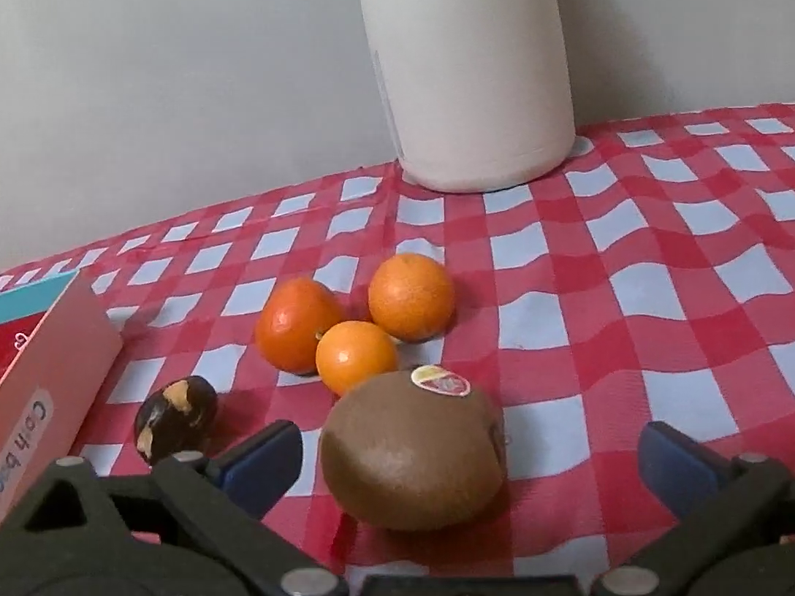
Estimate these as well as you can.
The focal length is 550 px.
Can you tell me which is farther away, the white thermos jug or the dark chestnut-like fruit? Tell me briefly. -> The white thermos jug.
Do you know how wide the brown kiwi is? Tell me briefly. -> 5.7 centimeters
